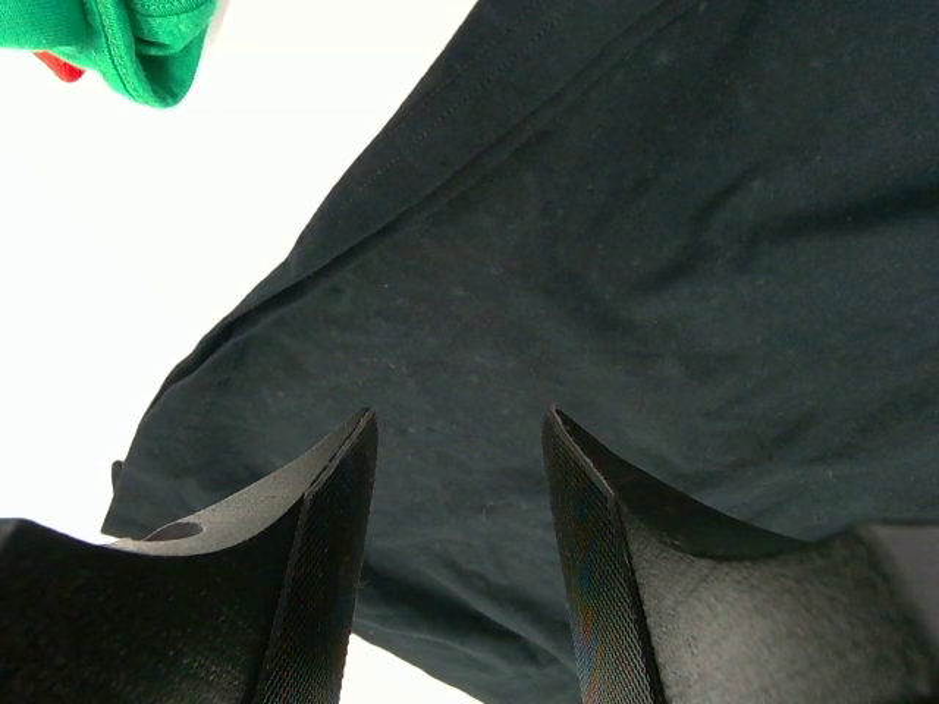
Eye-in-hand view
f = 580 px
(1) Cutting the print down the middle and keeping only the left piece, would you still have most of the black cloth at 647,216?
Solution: no
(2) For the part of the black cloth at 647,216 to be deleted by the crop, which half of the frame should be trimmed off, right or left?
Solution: right
